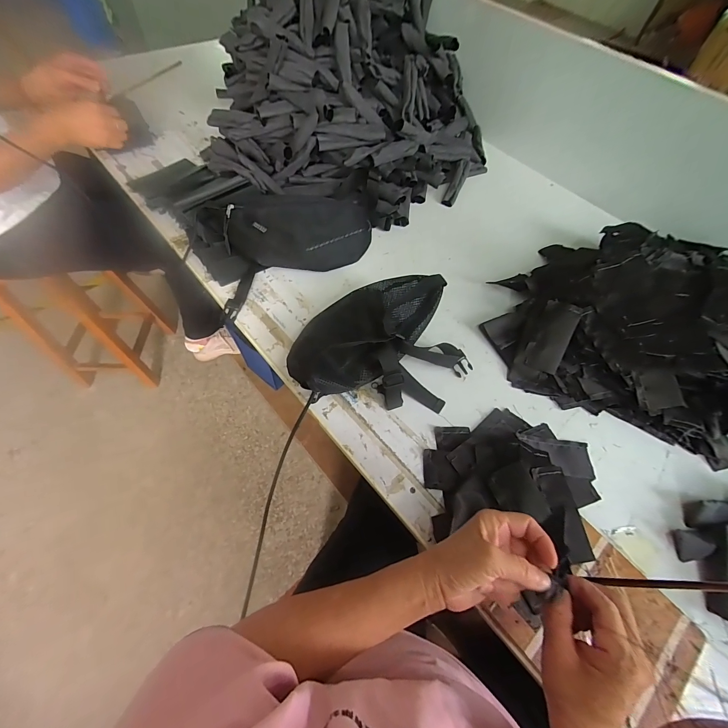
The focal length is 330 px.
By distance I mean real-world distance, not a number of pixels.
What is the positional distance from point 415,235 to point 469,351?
297 mm

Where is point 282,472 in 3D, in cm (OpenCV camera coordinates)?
(-28.5, 38.3, 116.2)

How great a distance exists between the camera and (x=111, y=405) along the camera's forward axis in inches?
50.56

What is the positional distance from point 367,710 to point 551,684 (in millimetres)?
147

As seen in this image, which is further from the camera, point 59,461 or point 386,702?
point 59,461

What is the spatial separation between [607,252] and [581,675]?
1.965ft

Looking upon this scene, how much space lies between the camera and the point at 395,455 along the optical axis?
0.48 metres

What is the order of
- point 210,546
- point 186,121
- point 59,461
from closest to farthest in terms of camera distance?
point 186,121 < point 210,546 < point 59,461

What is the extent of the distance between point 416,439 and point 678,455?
1.307 ft

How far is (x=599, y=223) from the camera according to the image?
28.16 inches

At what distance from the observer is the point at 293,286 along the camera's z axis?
622 mm

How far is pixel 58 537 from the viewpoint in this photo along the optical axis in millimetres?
1064

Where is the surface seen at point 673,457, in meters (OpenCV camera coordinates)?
(0.469, 0.141, 0.500)

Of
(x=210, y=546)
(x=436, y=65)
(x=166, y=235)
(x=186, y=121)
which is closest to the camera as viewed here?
(x=166, y=235)

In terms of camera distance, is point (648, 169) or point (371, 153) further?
point (648, 169)

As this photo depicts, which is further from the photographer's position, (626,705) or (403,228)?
(403,228)

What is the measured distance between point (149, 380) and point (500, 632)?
4.372 feet

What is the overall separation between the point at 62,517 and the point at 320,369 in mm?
1244

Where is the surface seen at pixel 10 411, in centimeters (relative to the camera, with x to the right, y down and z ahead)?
(-132.3, 17.7, 123.7)

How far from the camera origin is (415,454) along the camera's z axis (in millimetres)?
481

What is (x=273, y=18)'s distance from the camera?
0.70m

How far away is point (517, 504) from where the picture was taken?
416 mm

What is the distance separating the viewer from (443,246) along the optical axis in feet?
2.30
